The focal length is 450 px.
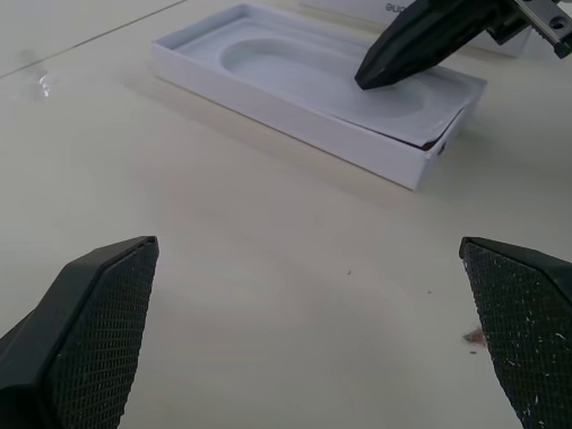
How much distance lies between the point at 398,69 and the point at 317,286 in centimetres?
14.0

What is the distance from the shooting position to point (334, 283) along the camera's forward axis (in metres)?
0.17

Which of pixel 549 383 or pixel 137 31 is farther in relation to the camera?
pixel 137 31

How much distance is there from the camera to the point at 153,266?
0.10m

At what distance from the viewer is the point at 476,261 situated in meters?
0.10

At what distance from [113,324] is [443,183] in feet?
0.59

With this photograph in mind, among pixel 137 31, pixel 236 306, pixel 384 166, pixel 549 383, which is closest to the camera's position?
pixel 549 383

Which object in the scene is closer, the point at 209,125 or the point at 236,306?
the point at 236,306

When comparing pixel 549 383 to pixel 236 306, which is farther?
pixel 236 306

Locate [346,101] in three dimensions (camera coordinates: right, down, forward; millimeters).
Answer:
(34, -65, 254)

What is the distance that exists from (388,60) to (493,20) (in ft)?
0.17

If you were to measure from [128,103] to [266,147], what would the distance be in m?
0.09

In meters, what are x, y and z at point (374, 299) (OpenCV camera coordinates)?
(0.032, 0.031, 0.163)

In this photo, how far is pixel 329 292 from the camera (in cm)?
16.4

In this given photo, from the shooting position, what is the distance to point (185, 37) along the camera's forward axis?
0.28 m

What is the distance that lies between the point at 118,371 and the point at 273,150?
16.4cm

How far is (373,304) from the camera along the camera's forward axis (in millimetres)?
161

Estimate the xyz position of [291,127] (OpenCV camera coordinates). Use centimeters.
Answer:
(0.3, -4.6, 23.3)

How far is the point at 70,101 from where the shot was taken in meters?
0.25

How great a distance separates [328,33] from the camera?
29.5cm

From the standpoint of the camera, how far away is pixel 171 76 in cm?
26.6

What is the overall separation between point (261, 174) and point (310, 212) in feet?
0.11

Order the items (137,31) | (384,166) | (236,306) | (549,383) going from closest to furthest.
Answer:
1. (549,383)
2. (236,306)
3. (384,166)
4. (137,31)
